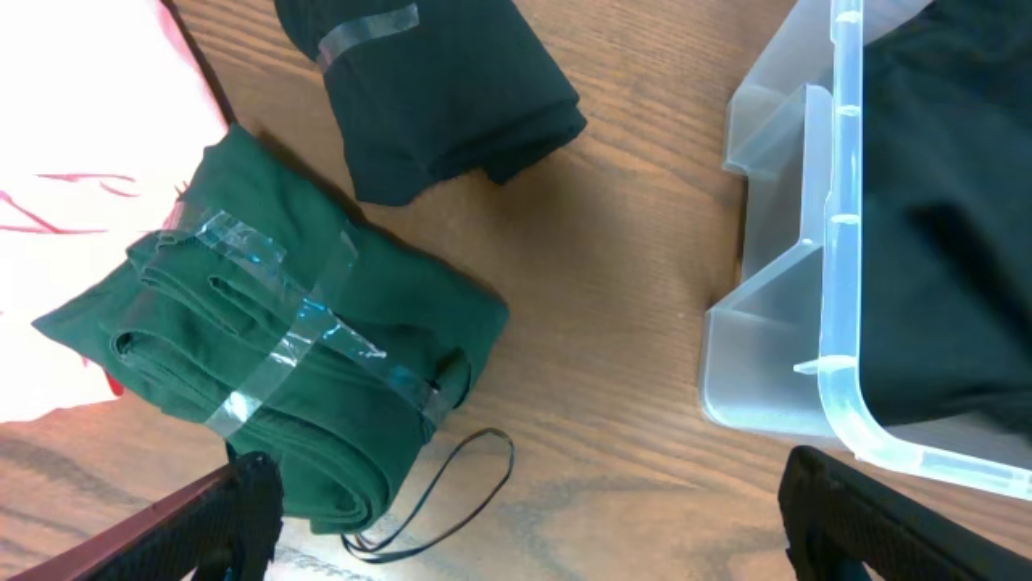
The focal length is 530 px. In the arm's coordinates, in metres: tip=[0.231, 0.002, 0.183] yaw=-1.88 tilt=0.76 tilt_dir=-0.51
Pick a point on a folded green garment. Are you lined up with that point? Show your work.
Folded green garment: at (276, 355)
Going straight down, the gripper lands at: (451, 455)
Gap right in the picture ≈ -0.082 m
Gap up in the picture ≈ 0.042 m
Picture right, in the arm's axes = (cos(yaw), sin(yaw)) = (cos(-1.88), sin(-1.88)) = (-0.304, -0.953)
Picture up, in the arm's axes = (-sin(yaw), cos(yaw)) = (0.953, -0.304)
Move = gap right · picture right + gap up · picture up = -0.082 · (-0.304, -0.953) + 0.042 · (0.953, -0.304) = (0.065, 0.065) m
New position = tip + move = (0.231, 0.002) + (0.065, 0.065) = (0.296, 0.067) m
Distance to move = √(0.065² + 0.065²) = 0.092 m
Lined up (within 0.02 m)? 0.092 ≥ 0.02, so no
